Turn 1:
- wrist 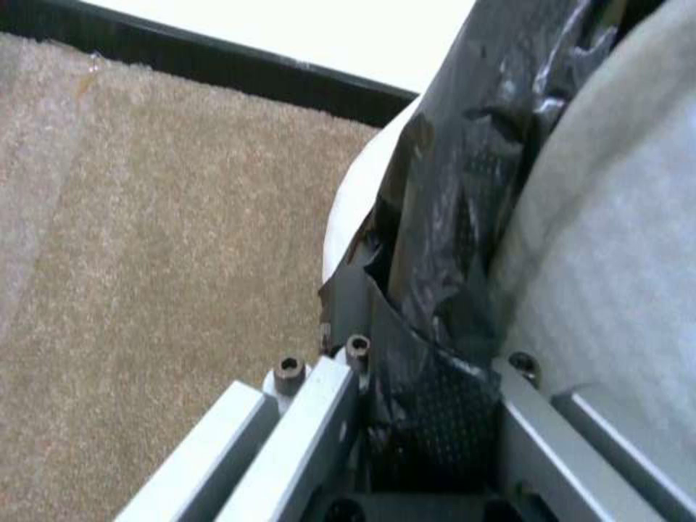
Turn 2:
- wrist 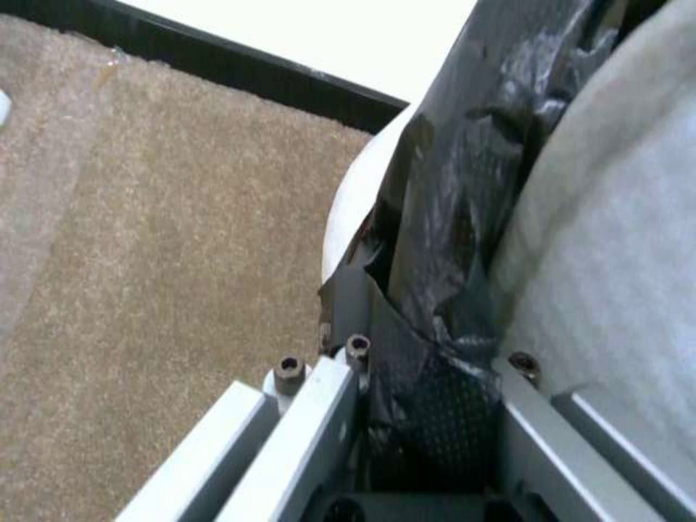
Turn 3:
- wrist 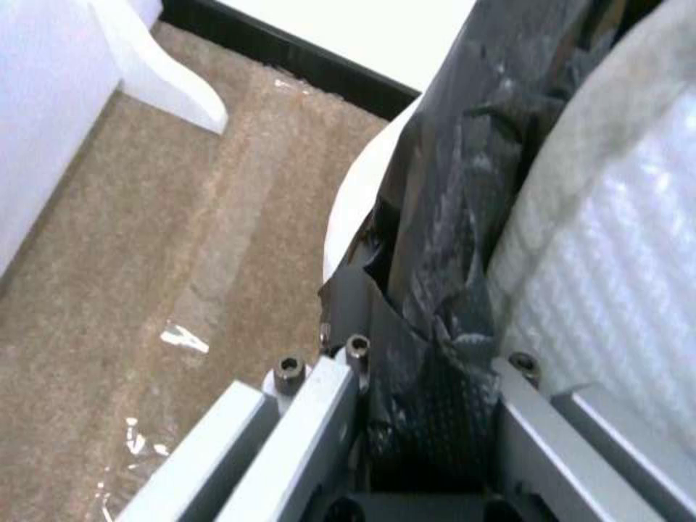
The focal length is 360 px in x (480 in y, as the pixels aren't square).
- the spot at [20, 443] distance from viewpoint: 32.7 cm
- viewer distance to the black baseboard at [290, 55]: 48.8 cm
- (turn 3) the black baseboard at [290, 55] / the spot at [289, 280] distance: 24.1 cm
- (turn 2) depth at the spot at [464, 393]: 8.0 cm
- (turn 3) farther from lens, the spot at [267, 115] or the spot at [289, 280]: the spot at [267, 115]
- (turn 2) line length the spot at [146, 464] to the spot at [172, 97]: 30.6 cm
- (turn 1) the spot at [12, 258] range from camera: 32.9 cm
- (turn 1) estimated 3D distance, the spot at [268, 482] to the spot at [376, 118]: 44.0 cm
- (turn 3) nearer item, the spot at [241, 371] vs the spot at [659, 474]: the spot at [659, 474]
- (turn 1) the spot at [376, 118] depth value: 46.6 cm
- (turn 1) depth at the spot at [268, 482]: 6.4 cm
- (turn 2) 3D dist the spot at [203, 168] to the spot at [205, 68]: 10.0 cm
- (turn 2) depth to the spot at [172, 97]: 42.3 cm
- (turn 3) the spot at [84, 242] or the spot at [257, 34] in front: the spot at [84, 242]
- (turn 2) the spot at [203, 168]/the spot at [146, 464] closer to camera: the spot at [146, 464]
